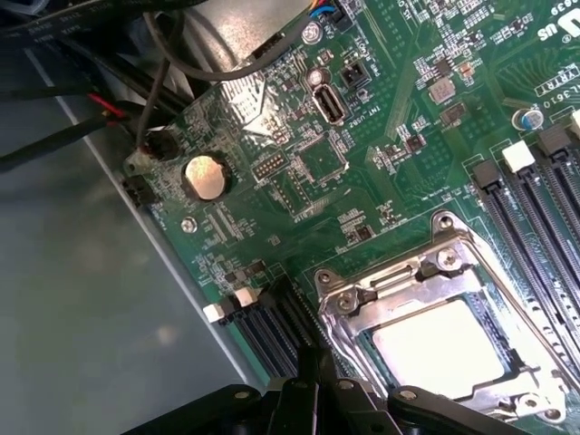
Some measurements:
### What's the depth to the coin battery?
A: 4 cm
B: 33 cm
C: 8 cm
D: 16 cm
D

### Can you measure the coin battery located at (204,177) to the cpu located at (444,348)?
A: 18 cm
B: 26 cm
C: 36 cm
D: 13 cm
D

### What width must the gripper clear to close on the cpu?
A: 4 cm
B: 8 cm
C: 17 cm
A

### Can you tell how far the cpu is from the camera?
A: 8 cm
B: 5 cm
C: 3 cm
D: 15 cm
D

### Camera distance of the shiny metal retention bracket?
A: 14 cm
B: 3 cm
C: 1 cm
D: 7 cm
A

